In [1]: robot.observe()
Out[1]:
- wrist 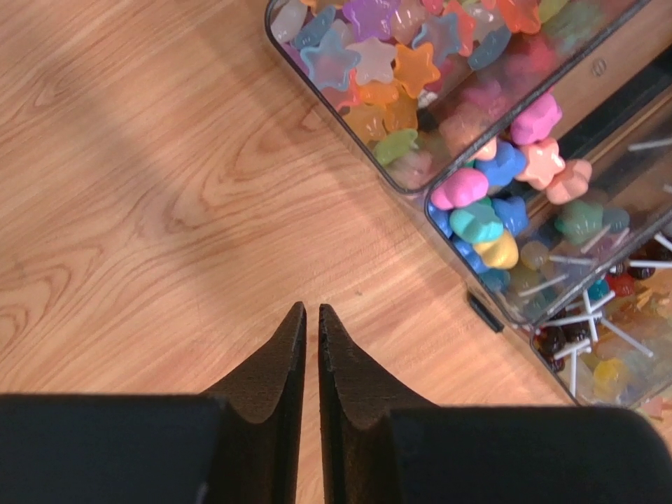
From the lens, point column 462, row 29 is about 7 inches away.
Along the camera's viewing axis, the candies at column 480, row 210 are 8 inches out.
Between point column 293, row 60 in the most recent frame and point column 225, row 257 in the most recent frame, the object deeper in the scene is point column 225, row 257 in the most recent frame.
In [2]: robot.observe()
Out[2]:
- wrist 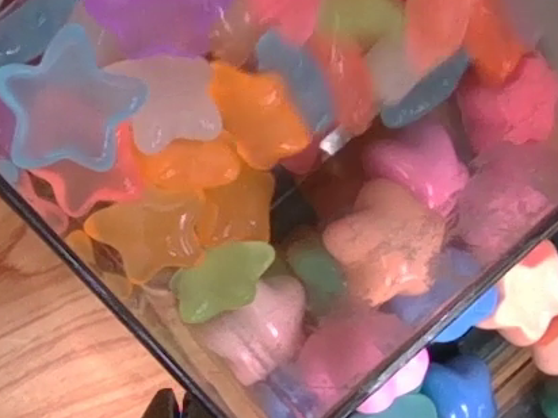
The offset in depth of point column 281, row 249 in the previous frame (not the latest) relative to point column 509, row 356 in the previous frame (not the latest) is -2 inches.
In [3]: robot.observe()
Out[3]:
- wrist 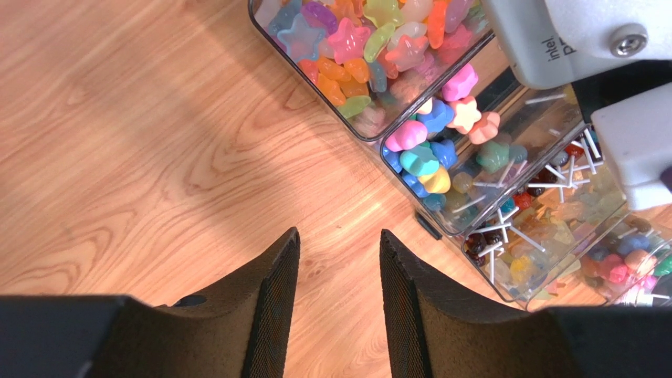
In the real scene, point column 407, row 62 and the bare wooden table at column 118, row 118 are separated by 6 inches, point to point.
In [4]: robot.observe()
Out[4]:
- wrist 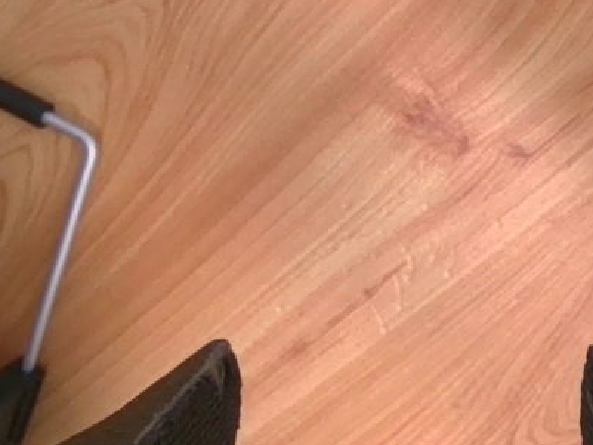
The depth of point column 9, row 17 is 14 inches.
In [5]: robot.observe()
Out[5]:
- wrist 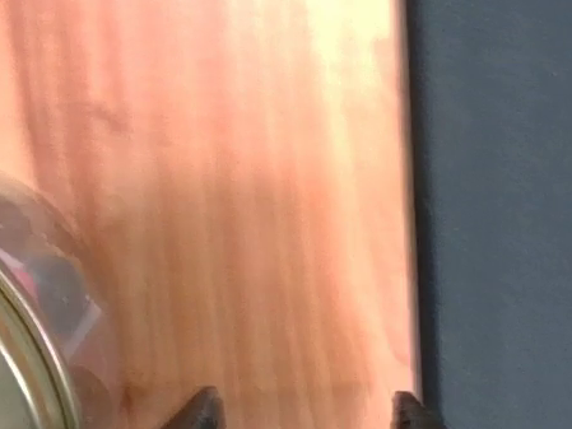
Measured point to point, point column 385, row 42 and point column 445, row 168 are 1 inch apart.
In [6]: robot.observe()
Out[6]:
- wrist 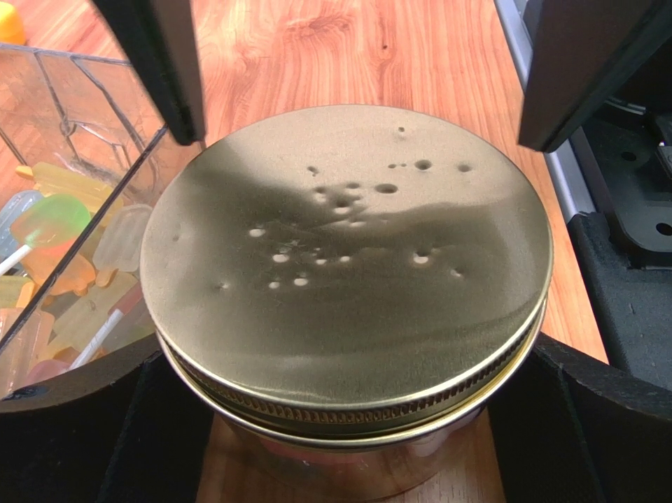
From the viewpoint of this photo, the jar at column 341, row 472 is 4 inches away.
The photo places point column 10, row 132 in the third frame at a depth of 7 inches.
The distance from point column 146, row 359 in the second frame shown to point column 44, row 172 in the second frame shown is 2 inches.
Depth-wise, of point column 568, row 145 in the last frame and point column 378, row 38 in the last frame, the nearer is point column 568, row 145 in the last frame.
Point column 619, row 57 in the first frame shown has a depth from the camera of 9 inches.
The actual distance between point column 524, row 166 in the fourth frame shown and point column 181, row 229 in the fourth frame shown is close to 5 inches.
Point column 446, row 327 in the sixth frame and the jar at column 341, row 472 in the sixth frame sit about 2 inches from each other.
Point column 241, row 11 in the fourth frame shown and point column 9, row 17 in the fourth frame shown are 4 inches apart.
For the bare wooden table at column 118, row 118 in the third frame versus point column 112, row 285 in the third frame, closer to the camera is the bare wooden table at column 118, row 118 in the third frame.
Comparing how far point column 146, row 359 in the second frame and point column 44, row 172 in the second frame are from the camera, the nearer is point column 44, row 172 in the second frame.
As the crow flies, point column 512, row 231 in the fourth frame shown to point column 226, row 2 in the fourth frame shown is 5 inches.
